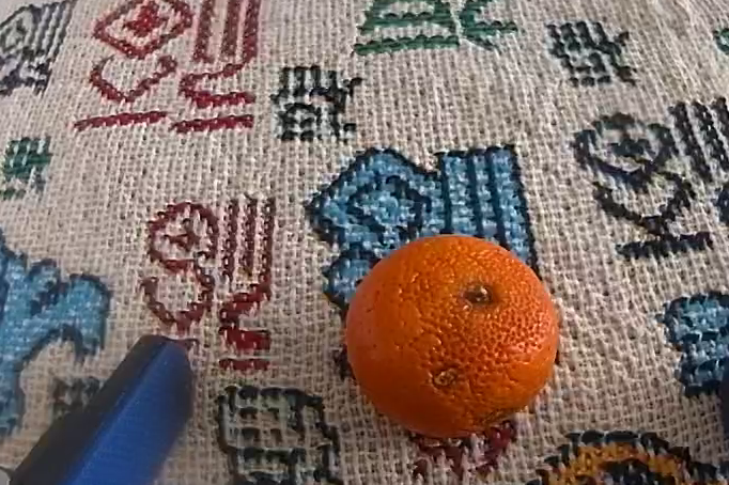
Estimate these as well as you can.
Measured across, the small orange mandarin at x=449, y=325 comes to 0.03 m.
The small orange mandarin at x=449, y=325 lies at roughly 0.09 m from the camera.
